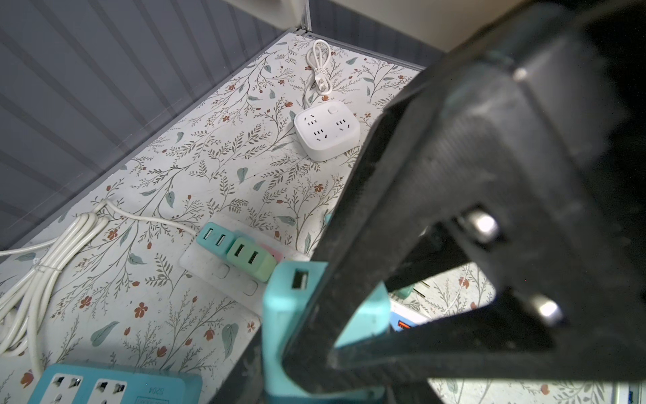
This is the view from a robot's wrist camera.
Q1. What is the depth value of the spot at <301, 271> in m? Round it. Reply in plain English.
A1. Around 0.08 m.

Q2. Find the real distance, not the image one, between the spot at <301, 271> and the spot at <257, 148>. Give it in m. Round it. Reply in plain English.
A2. I get 0.36 m.

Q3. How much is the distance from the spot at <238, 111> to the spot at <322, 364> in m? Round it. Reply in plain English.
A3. Roughly 0.48 m in a straight line.

